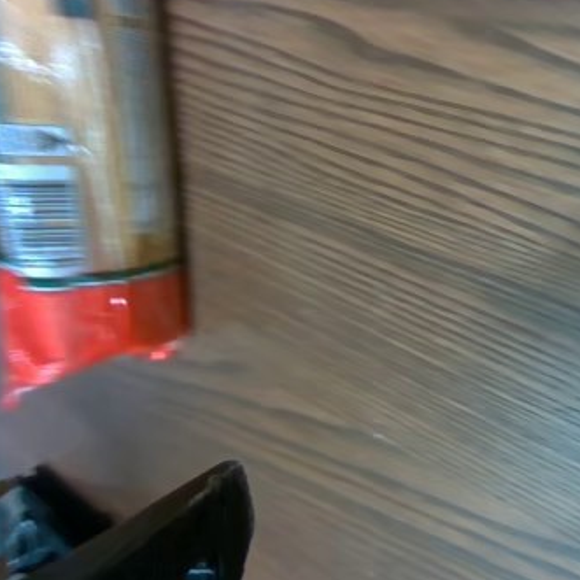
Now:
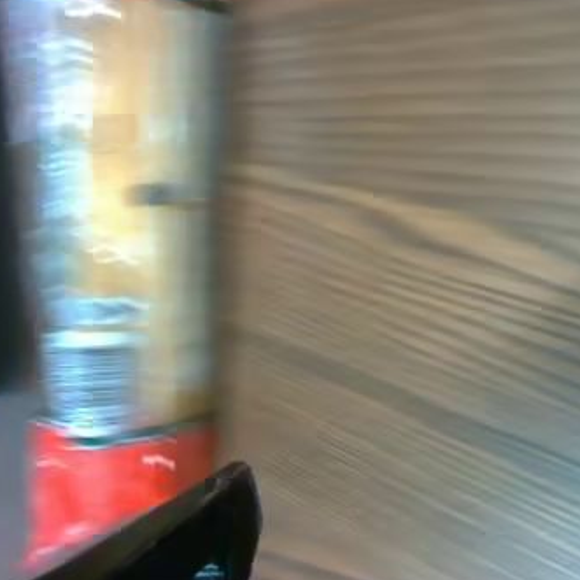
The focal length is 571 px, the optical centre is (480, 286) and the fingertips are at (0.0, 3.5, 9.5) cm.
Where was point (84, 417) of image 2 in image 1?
[36, 258]
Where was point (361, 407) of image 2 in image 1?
[326, 249]
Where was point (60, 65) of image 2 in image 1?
out of view
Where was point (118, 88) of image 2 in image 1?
out of view
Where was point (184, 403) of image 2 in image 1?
[144, 249]
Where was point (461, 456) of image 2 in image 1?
[433, 299]
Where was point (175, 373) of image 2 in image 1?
[126, 214]
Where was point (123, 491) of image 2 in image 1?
[90, 334]
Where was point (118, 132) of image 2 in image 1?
out of view
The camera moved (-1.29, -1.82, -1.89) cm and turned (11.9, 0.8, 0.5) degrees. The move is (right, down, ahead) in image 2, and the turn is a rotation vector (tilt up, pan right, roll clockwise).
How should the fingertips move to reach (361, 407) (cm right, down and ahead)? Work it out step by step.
Same point in image 1: (326, 249)
Lens distortion: small
Corrected for the turn = (326, 249) rotated by (-11.9, -0.8, -0.5) degrees = (316, 370)
Parallax in x = 316 - 361 = -45 px
Pixels from centre = 316 - 480 = -164 px
Depth = (focal length · move right - pixels from centre · move ahead) / parallax = (571 · (-1.29) - (-164) · (-1.89)) / (-45) = (-736.59 - 309.96) / (-45) = -1046.55 / (-45) = 23.3 cm
Right of the camera = (x - centre x) · depth / focal length = (361 - 480) · 23.3 / 571 = -4.9 cm
Down from the camera = (y - centre y) · depth / focal length = (407 - 286) · 23.3 / 571 = 4.9 cm
Offset = (right, down, depth) - fingertips = (-4.9, 4.9, 23.3) - (0.0, 3.5, 9.5) = (-4.9, 1.4, 13.8) cm
Between the fingers? no
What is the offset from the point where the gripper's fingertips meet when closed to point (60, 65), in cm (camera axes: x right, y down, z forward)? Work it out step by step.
Same point in image 1: out of view, so can't triangulate
Depth ≈ 21.0 cm
Right of the camera ≈ -15.7 cm
Down from the camera ≈ -8.2 cm
Offset = (right, down, depth) - fingertips = (-15.7, -8.2, 21.0) - (0.0, 3.5, 9.5) = (-15.7, -11.7, 11.5) cm
Between the fingers? no
